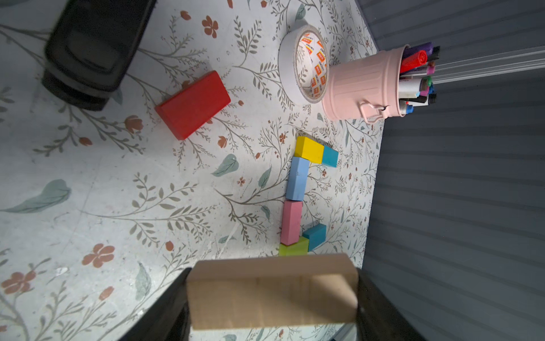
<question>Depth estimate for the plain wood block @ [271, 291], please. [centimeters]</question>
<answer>About 7.9 cm.</answer>
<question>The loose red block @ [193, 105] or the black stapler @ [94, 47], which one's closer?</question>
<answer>The black stapler is closer to the camera.</answer>
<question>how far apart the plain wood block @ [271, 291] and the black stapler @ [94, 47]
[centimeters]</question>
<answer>Just about 13.6 cm.</answer>
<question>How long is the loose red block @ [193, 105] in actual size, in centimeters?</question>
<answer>Roughly 6.1 cm.</answer>
